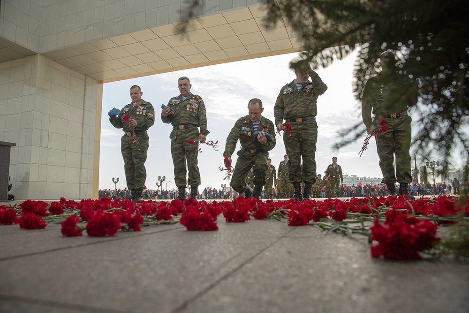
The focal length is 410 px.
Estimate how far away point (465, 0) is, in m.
4.82
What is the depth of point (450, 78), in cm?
489.7
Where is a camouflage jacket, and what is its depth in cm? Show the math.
Position in the image: (387, 96)
Endpoints: (361, 107), (415, 84)
Size in the image = sqrt((415 - 361)**2 + (107 - 84)**2) = 59 px
Physical size ~ 66.2 cm
Depth = focal length * physical size / size in the image = 410 * 66.2 / 59 = 460.0 cm
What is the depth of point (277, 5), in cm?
487.6
